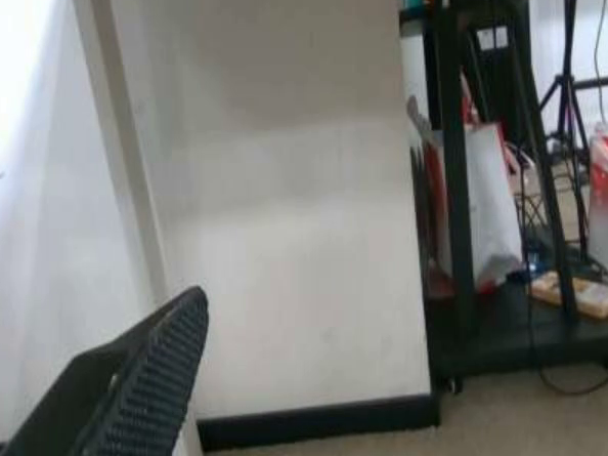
- What distance separates point (352, 65) from point (279, 382) (cm)? A rough figure will do.
= 46
- How far is point (352, 65) from where the picture was taken (cm)? A rough figure will do.
= 82
- Measure point (560, 45) to point (133, 81), straight line. (Unit: cm) A rough figure will do.
= 247
